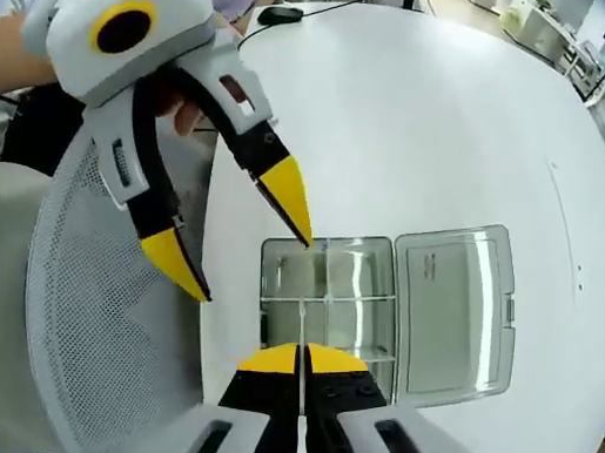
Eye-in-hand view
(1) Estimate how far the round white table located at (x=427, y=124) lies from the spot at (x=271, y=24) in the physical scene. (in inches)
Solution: 15.6 in
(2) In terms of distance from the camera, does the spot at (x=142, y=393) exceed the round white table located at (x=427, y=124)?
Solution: no
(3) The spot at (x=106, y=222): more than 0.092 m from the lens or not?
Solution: yes
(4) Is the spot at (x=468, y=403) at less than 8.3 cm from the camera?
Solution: no
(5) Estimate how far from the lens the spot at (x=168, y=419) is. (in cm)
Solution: 18.8 cm
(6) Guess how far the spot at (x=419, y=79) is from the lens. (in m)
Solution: 0.336 m
